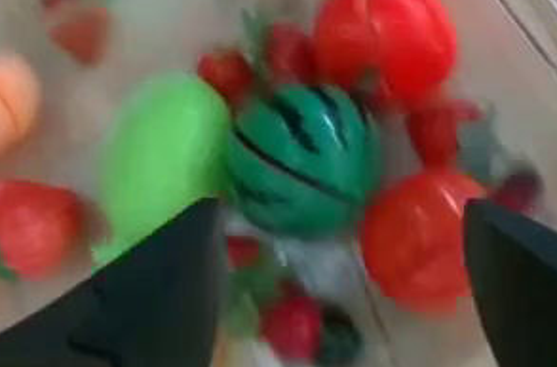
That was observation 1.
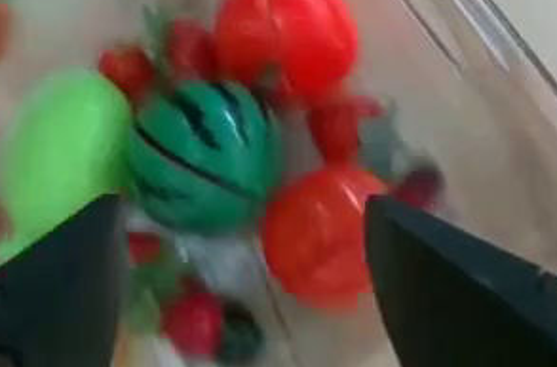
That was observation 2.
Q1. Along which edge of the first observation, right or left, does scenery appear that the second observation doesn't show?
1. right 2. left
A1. 2

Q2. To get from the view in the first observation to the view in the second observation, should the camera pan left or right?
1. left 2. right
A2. 2

